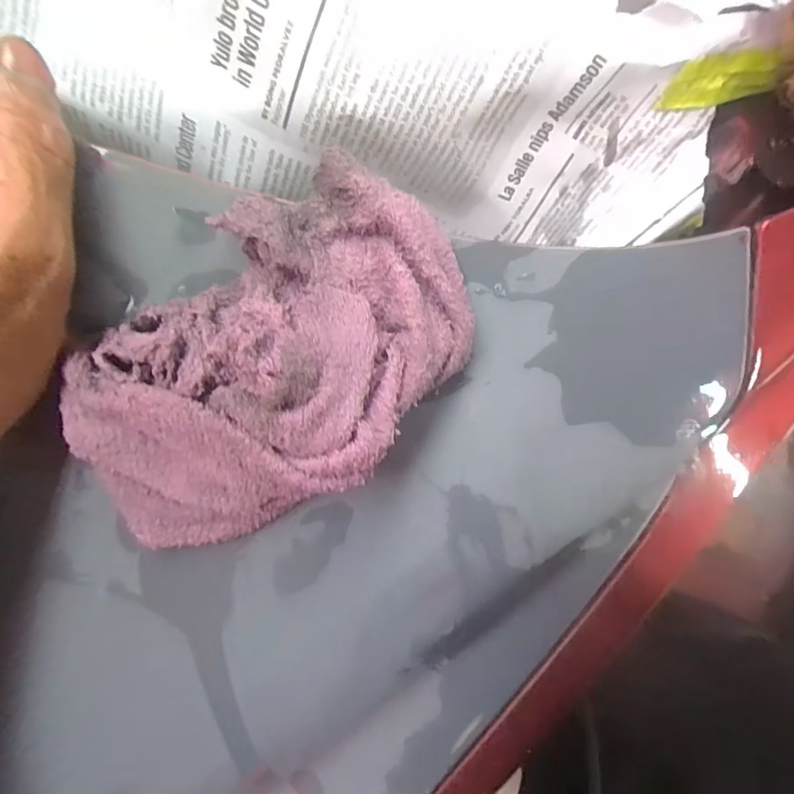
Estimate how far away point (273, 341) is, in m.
0.128
